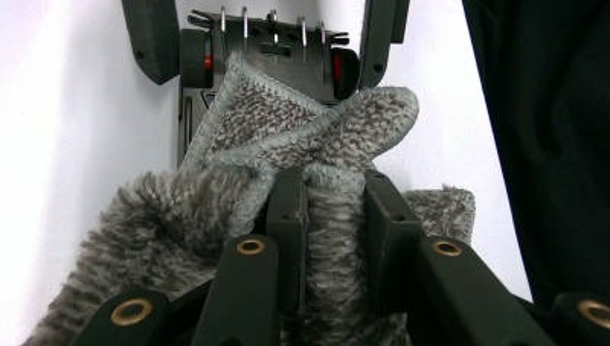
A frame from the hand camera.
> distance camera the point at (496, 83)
267 mm.
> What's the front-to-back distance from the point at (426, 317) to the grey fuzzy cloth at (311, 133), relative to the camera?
About 30 mm further away.
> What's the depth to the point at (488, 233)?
Approximately 157 mm.
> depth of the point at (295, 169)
It's roughly 89 mm from the lens.
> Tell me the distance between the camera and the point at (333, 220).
Roughly 80 mm.
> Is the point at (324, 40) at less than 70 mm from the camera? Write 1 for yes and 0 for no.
0
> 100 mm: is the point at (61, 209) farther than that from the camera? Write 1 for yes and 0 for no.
1
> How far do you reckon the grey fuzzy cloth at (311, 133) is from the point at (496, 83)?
I get 237 mm.
